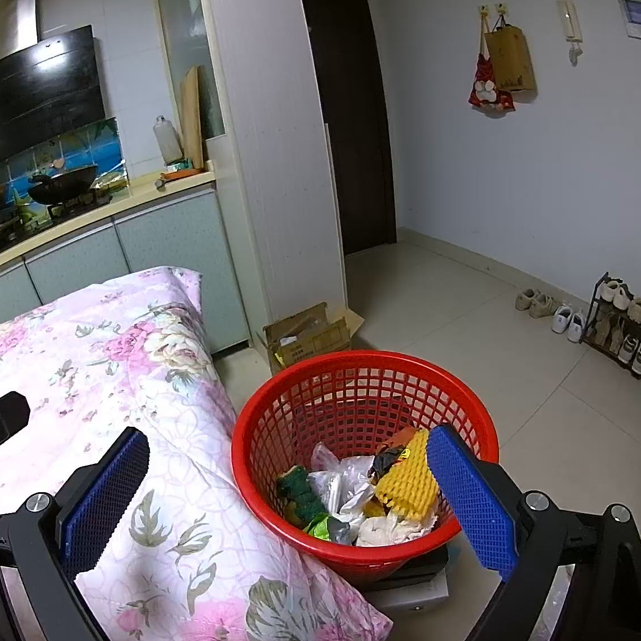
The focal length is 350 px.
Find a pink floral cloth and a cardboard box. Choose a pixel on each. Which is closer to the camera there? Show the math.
Pink floral cloth: at (211, 606), depth ≈ 14.2 cm
Cardboard box: at (317, 331), depth ≈ 112.3 cm
Comparison: 14.2 < 112.3
Closer: pink floral cloth
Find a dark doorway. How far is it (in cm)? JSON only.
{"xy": [342, 39], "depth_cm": 155.2}
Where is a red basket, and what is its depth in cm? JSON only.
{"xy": [348, 400], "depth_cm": 35.3}
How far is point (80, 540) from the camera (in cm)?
6.1
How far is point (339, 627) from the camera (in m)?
0.147
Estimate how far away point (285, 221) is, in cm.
105.2
